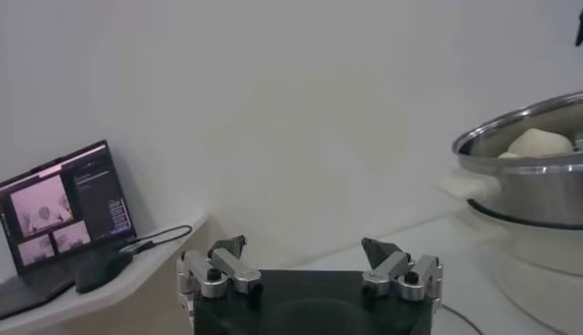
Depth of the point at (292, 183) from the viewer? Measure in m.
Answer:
0.70 m
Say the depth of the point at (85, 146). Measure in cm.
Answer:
72 cm
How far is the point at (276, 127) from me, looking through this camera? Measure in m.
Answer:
0.68 m
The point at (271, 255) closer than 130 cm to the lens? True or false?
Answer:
true
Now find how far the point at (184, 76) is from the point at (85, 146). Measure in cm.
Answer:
31 cm
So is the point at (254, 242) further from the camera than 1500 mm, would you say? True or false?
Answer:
false
